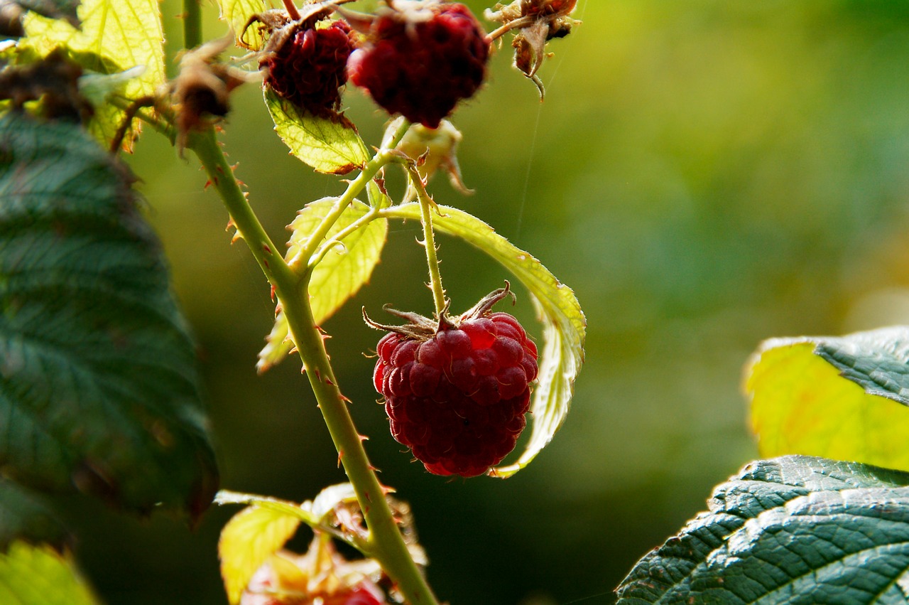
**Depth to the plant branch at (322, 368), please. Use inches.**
Approx. 4.9 inches.

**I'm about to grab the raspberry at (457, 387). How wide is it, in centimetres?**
Approx. 1.9 centimetres.

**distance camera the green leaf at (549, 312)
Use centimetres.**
Approx. 14.3 centimetres.

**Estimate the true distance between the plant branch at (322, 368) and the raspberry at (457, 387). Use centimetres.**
Approx. 2.7 centimetres.

